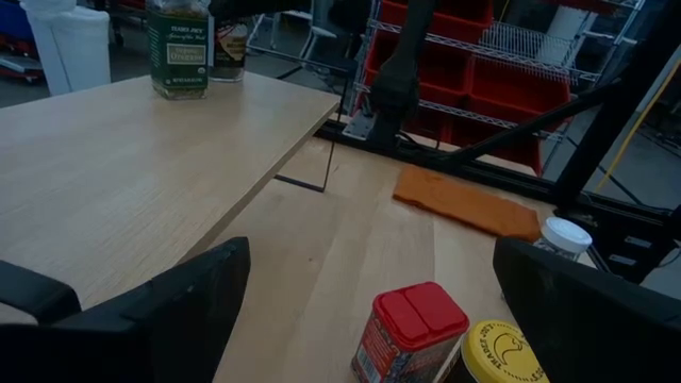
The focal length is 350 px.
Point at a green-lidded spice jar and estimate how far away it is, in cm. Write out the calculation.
Location: (176, 16)
Edges: (150, 50), (206, 50)
Apparent size = 206 - 150 = 56 px
Real size: about 5.0 cm
Distance = focal length * real size / apparent size = 350 * 5.0 / 56 = 31.2 cm
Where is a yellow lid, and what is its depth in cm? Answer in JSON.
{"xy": [497, 354], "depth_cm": 19.7}
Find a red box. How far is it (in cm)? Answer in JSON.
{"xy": [417, 325], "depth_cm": 23.9}
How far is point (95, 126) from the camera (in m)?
0.254
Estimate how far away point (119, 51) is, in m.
3.637
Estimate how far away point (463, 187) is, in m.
0.625
